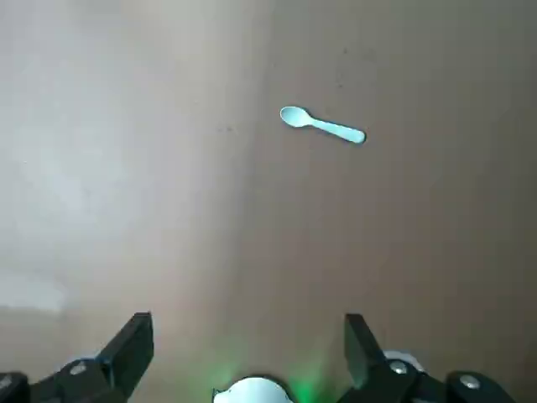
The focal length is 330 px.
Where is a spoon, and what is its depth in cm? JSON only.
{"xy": [295, 117], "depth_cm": 58.0}
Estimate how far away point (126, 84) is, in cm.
57.6
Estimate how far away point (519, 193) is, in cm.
60.2
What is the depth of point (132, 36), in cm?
55.9
